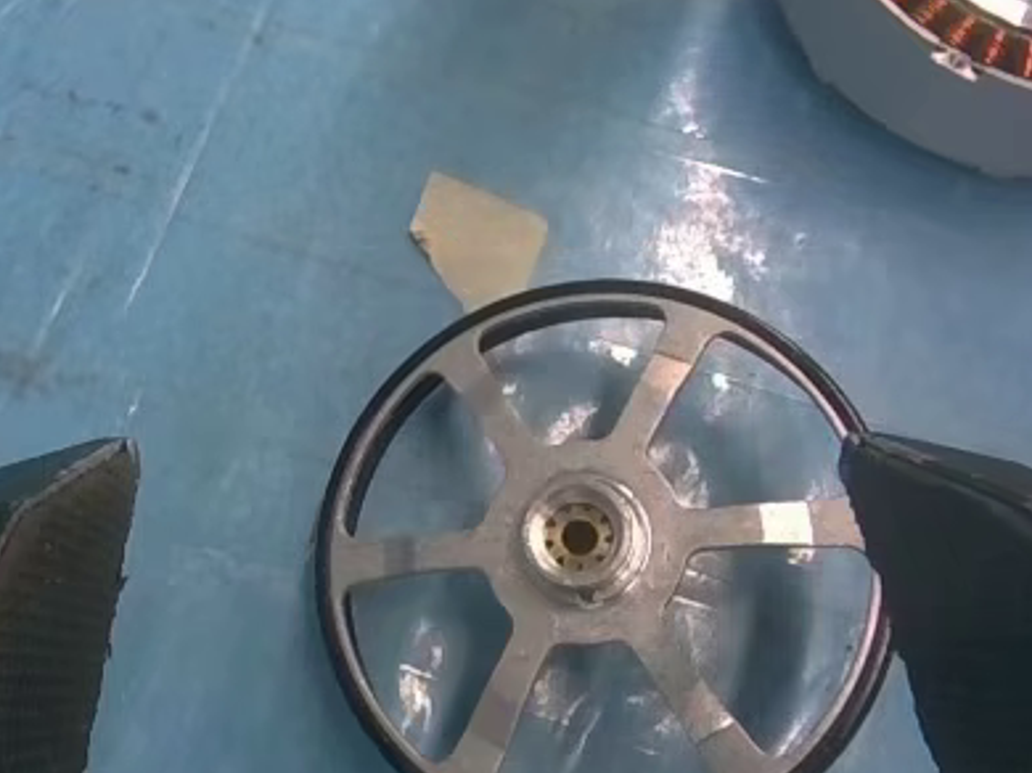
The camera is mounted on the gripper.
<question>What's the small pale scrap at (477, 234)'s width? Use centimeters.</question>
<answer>around 2.4 cm</answer>
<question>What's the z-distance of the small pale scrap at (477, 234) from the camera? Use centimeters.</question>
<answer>around 19.0 cm</answer>
